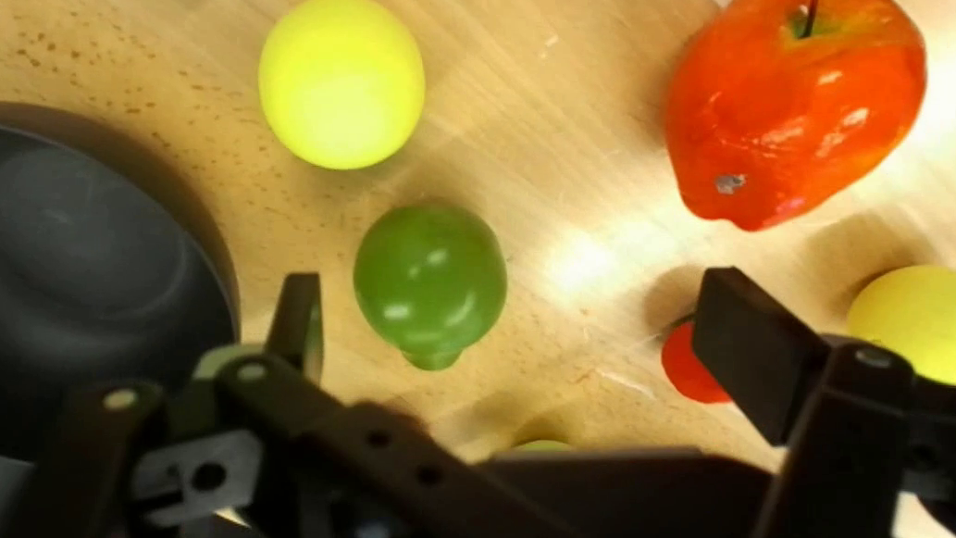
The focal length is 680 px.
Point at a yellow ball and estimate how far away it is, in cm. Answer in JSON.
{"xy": [343, 82], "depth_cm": 20.5}
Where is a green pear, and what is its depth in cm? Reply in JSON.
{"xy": [430, 284], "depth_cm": 25.4}
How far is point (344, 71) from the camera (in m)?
0.204
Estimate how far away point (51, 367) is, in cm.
32.8
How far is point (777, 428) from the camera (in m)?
0.092
